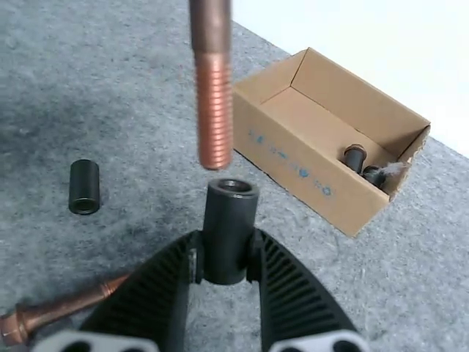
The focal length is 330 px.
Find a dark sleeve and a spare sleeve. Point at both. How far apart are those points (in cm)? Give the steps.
Dark sleeve: at (231, 209), depth: about 10.5 cm
Spare sleeve: at (84, 187), depth: about 20.9 cm
Offset in the image plane: about 9.6 cm
Depth offset = 20.9 - 10.5 = 10.4 cm
Distance = sqrt(offset in the image plane^2 + depth offset^2) = sqrt(9.6^2 + 10.4^2) = 14.2 cm
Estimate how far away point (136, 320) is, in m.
0.077
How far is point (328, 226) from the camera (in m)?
0.264
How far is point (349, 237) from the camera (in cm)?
26.2
